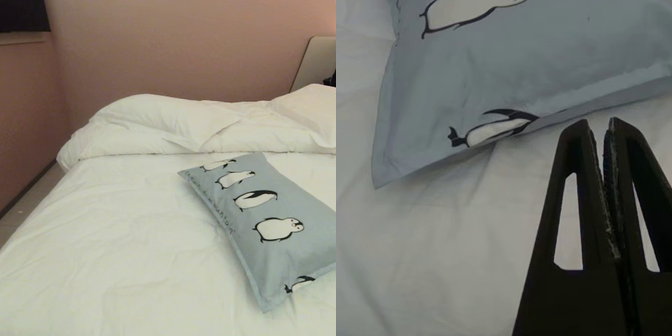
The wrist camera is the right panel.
The range from the camera to the penguin pillow at column 540, row 28 is 42.3 cm.
The range from the camera to the surface at column 415, row 324 is 37.6 cm.
The range from the camera to the surface at column 598, row 43 is 42.1 cm.
The range from the camera to the surface at column 599, row 20 is 42.0 cm.
The range from the camera to the surface at column 361, row 270 is 40.6 cm.
The range from the camera to the surface at column 523, row 179 is 44.8 cm.
The Euclidean distance from the surface at column 393, row 246 to the penguin pillow at column 540, row 28 measures 23.4 cm.
